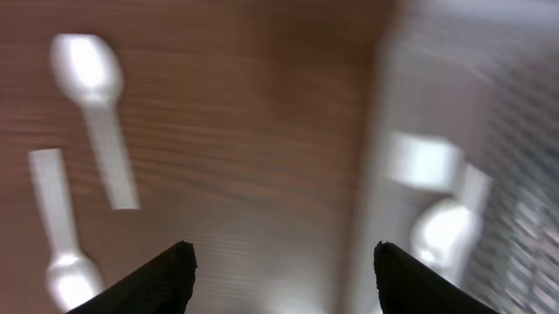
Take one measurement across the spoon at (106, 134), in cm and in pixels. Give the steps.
Physical size ≈ 18.0 cm
Edges: (75, 34), (129, 208)
Apparent size = √((129 − 75)² + (208 − 34)²) = 182 px
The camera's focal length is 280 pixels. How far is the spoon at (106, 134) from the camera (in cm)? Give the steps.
Distance from the camera = focal length × physical size ÷ apparent size = 280 × 18.0 ÷ 182 = 27.7 cm
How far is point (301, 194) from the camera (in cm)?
27.4
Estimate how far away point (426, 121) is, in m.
0.269
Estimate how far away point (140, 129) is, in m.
0.276
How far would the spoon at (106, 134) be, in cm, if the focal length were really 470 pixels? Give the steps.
Distance from the camera = focal length × physical size ÷ apparent size = 470 × 18.0 ÷ 182 = 46.5 cm
